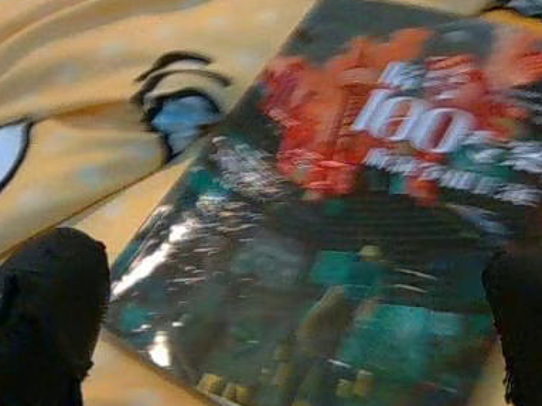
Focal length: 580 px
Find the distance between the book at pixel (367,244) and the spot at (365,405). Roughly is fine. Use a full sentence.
Going straight from the book at pixel (367,244) to the spot at (365,405) covers 59 mm.
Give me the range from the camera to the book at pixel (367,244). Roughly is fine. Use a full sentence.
The range from the camera to the book at pixel (367,244) is 210 mm.
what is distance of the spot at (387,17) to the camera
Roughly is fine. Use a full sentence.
As far as I can tell, the spot at (387,17) is 277 mm from the camera.
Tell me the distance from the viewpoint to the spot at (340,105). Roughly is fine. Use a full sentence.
From the lens, the spot at (340,105) is about 253 mm away.
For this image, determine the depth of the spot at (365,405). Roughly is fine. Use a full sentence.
From where the picture was taken, the spot at (365,405) is about 174 mm away.
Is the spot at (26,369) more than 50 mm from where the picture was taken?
yep
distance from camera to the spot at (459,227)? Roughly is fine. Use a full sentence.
The camera is separated from the spot at (459,227) by 205 mm.
